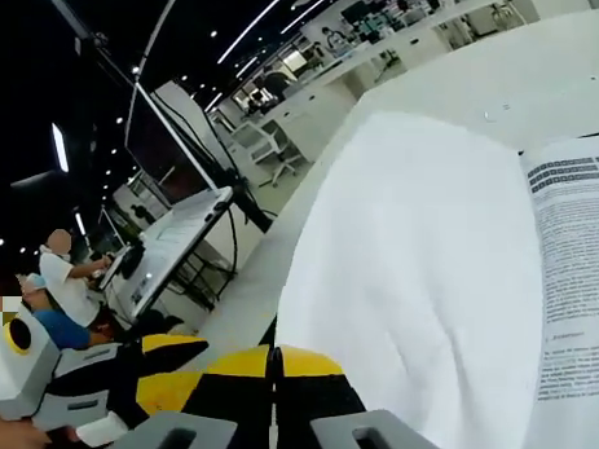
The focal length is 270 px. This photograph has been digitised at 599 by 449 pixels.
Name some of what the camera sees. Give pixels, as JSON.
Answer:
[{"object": "printed page", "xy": [588, 263]}]

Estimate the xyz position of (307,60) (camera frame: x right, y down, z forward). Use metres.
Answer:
(0.251, -3.520, 5.108)

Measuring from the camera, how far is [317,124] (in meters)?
2.544

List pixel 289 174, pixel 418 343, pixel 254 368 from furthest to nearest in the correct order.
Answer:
1. pixel 289 174
2. pixel 418 343
3. pixel 254 368

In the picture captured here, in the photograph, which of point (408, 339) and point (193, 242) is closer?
point (408, 339)

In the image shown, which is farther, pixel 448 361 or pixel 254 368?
pixel 448 361

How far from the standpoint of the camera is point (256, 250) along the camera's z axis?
1.760 ft

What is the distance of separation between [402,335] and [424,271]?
67mm

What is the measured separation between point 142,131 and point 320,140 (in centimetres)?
235.7

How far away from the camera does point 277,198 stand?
9.839 ft

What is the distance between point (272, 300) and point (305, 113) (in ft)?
8.035

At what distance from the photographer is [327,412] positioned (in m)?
0.067

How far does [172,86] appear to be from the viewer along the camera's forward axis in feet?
13.187

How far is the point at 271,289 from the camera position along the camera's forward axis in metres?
0.395

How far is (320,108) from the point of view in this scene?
7.903 feet

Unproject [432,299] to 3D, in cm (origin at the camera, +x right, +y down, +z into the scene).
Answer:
(11.5, 6.3, 20.8)

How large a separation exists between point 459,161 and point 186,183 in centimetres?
46.1

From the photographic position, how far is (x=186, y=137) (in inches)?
16.31
